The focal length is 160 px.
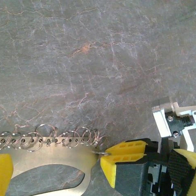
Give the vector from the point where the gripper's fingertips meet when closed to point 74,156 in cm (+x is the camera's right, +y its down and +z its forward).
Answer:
(-2.7, 4.3, 11.9)

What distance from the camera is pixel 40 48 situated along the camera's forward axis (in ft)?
0.665

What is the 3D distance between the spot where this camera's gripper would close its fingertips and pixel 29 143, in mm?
112

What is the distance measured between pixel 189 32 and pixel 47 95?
0.548 metres

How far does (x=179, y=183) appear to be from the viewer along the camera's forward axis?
0.285ft

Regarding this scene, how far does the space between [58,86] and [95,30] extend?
123 mm

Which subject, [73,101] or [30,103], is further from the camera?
[73,101]

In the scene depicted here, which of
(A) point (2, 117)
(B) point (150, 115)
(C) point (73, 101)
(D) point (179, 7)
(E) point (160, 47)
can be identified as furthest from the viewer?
(D) point (179, 7)

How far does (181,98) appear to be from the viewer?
442mm

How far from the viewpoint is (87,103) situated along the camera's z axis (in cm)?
23.9

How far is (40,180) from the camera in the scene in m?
0.181

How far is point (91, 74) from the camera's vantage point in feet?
0.825

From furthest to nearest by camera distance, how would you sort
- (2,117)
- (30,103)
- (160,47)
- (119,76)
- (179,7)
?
(179,7)
(160,47)
(119,76)
(30,103)
(2,117)

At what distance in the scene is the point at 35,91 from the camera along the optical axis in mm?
191

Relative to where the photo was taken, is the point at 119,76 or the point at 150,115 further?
the point at 150,115

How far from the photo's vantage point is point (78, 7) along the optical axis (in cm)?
25.3

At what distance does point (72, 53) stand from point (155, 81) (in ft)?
0.708

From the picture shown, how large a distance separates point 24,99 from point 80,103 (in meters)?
0.078

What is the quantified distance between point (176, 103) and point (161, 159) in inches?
2.56

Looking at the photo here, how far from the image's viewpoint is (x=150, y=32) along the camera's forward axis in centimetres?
38.6

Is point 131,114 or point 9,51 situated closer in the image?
point 9,51

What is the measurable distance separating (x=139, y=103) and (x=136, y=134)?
0.199ft

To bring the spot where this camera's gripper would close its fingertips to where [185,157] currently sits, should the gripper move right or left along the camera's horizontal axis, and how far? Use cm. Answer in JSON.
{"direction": "right", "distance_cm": 4.8}

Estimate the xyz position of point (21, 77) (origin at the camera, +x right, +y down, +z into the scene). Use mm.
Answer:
(-90, -24, 182)

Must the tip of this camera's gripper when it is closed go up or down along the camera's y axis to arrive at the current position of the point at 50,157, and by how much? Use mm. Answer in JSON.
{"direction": "down", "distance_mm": 37}

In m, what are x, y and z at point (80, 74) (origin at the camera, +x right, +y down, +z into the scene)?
(-0.027, -0.034, 0.238)

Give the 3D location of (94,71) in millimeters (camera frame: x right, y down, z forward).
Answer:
(-6, -43, 256)
